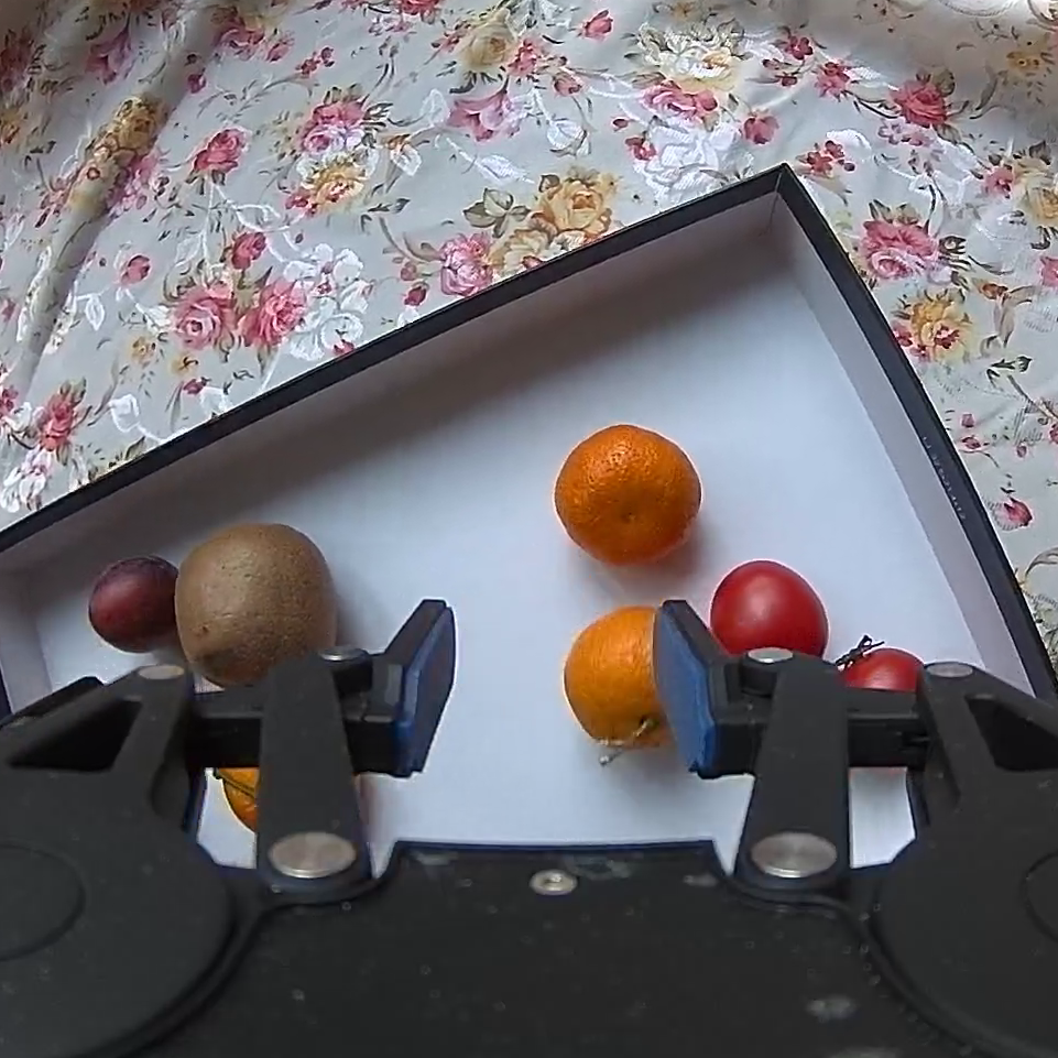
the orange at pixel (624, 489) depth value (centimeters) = 22.6
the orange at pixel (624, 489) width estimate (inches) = 1.6
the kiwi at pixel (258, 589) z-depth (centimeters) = 22.2
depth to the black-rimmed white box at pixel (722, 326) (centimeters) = 26.9
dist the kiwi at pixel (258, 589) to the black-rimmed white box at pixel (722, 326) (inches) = 6.6
